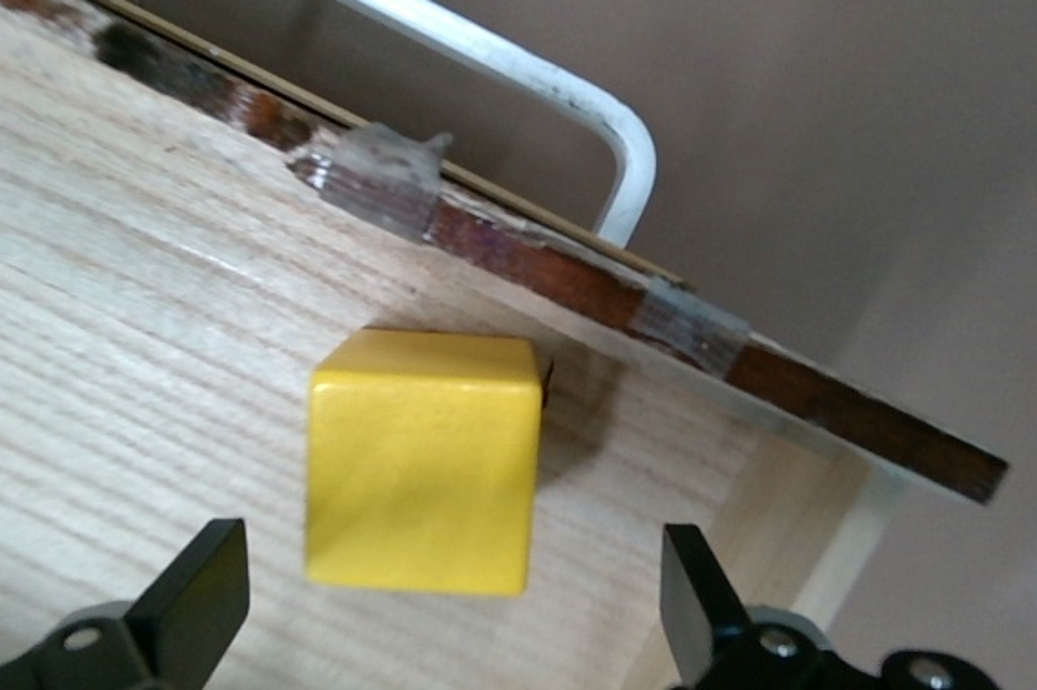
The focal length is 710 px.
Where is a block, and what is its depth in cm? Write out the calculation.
Pixel: (423, 419)
Endpoints: (308, 455), (535, 468)
Span in pixels = √((535 − 308)² + (468 − 455)²) = 227 px
Physical span ≈ 4.9 cm
Depth = focal length × physical span / span in pixels = 710 × 4.9 / 227 = 15.3 cm
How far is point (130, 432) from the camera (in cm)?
20.1
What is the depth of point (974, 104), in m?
0.282
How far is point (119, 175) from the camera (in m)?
0.189
